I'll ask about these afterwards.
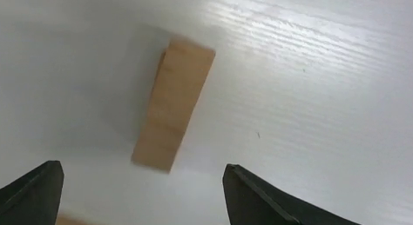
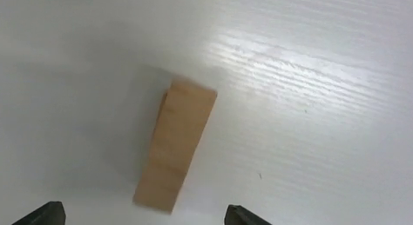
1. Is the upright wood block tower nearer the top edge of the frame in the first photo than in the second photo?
yes
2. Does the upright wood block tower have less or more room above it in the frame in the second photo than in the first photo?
more
